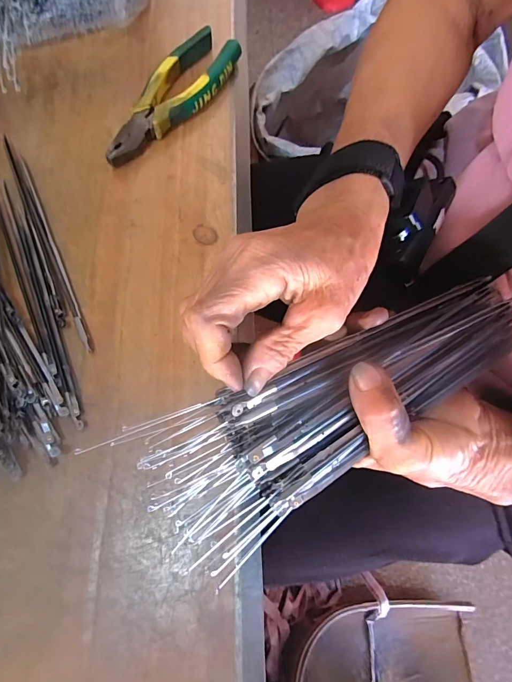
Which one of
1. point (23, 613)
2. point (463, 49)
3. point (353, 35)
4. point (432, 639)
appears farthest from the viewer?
point (432, 639)

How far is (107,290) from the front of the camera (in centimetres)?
28.3

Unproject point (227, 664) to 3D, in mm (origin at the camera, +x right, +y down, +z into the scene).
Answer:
(-17, 189, 210)

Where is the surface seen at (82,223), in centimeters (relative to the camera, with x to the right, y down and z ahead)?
(-14.1, -9.4, 30.6)

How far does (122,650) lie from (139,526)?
0.067 meters

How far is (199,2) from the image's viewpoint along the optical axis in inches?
15.50

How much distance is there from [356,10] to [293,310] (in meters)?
0.645

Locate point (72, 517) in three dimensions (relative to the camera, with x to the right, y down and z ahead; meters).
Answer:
(-0.119, 0.114, 0.233)

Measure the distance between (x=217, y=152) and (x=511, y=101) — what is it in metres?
0.207

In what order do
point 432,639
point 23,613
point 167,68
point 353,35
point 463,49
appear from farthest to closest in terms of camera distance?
point 432,639 > point 353,35 > point 167,68 > point 463,49 > point 23,613

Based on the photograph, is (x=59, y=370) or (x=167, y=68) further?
(x=167, y=68)

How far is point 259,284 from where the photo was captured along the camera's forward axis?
0.586 ft

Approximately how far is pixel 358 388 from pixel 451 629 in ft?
2.661

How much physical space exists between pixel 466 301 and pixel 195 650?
26.1 centimetres

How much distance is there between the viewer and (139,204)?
312 mm

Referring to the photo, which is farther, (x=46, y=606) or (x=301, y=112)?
(x=301, y=112)

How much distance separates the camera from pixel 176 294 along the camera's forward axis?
280 mm

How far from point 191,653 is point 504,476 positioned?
0.710 feet

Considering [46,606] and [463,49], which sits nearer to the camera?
[46,606]

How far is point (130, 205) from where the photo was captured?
310 millimetres

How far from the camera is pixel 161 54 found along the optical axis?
0.371 m

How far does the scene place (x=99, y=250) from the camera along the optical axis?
29.5 centimetres

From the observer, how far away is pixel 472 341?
23.4cm
